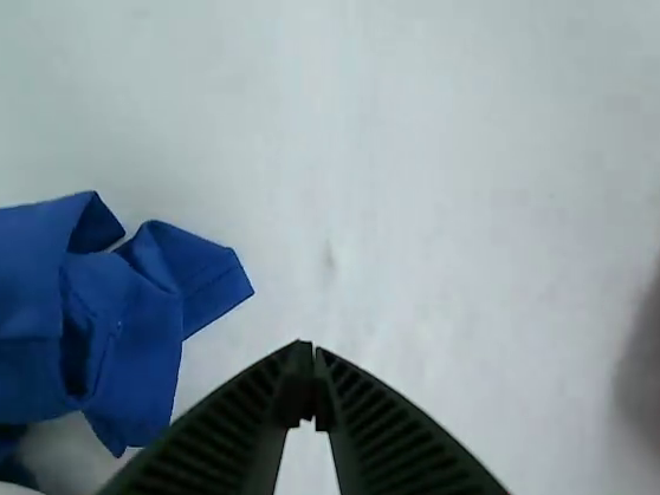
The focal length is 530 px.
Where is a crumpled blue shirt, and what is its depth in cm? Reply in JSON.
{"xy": [73, 314], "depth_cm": 16.4}
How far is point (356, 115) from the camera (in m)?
0.20
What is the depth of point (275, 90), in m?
0.21
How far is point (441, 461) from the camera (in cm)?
9.1
